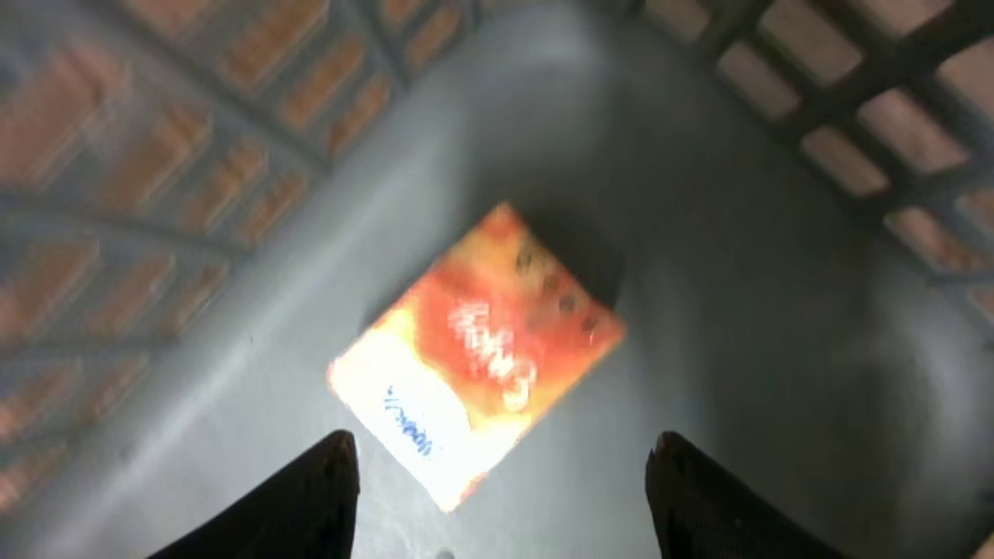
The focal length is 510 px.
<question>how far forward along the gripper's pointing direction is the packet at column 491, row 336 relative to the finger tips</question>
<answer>1.9 in</answer>
